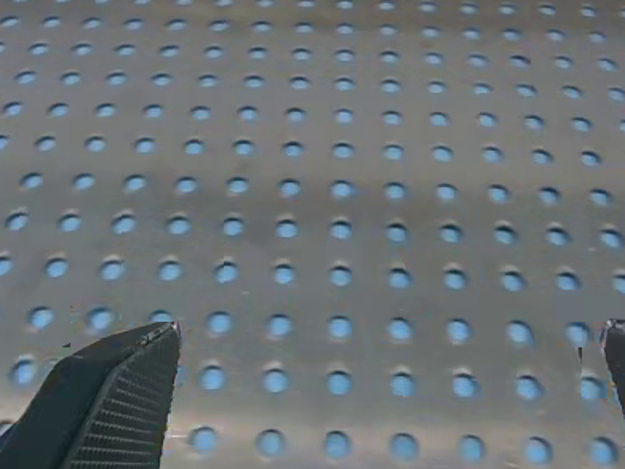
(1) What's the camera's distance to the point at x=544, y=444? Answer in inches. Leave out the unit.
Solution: 6.7
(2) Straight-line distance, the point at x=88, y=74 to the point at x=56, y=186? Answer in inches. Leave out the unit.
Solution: 2.3
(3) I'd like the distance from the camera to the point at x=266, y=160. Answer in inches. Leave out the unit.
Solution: 9.0
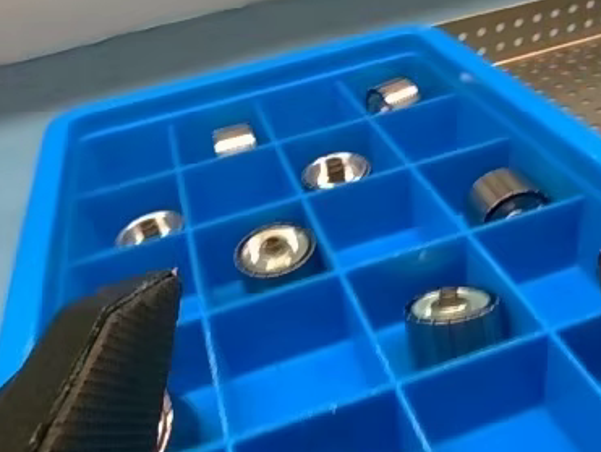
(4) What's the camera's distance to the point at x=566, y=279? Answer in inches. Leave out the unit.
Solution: 10.1
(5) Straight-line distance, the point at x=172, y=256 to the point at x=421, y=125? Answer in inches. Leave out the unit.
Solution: 5.9
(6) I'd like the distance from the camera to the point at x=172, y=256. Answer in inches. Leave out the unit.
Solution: 10.7
